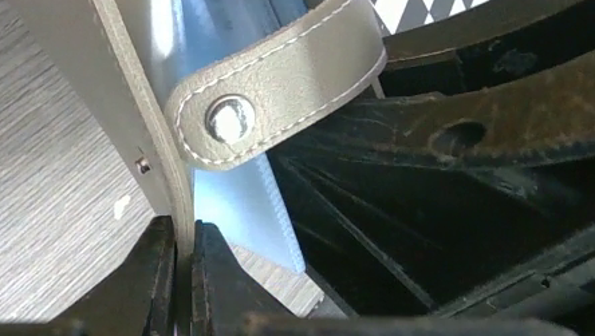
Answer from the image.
As far as I can tell, point [584, 285] is 0.117 metres from the camera.
The real-world distance between point [71, 58] and point [525, 291] is approximately 0.102 metres.
Relative to the camera, point [525, 291] sits at a depth of 0.121 metres.
The estimated depth of point [521, 130] from the camera is 0.104 metres.
In this image, the depth of point [488, 230] is roughly 0.129 metres.
Comparing point [444, 196] and point [8, 30], the more distant object is point [8, 30].
